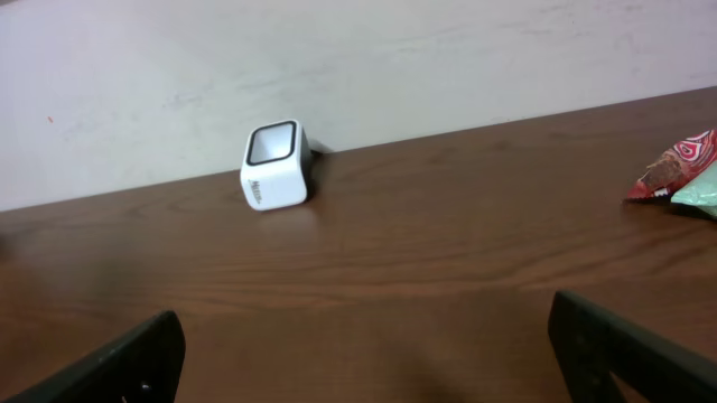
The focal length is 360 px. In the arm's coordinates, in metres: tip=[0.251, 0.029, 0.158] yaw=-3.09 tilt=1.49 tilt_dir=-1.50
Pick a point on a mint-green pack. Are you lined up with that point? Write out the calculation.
Mint-green pack: pixel (696, 195)
Going straight down, the gripper lands: below the picture
Offset right in the picture ≈ 0.261 m
Offset up in the picture ≈ 0.201 m
Picture right, in the arm's axes = (cos(yaw), sin(yaw)) = (cos(-3.09), sin(-3.09)) = (-0.999, -0.052)
Picture up, in the arm's axes = (-sin(yaw), cos(yaw)) = (0.052, -0.999)
Move = offset right × picture right + offset up × picture up = 0.261 × (-0.999, -0.052) + 0.201 × (0.052, -0.999) = (-0.250, -0.214) m
Goal = tip + move = (0.251, 0.029) + (-0.250, -0.214) = (0.001, -0.185) m
Length of the move = √((-0.250)² + (-0.214)²) = 0.329 m
Lined up (within 0.02 m)? 0.329 ≥ 0.02, so no
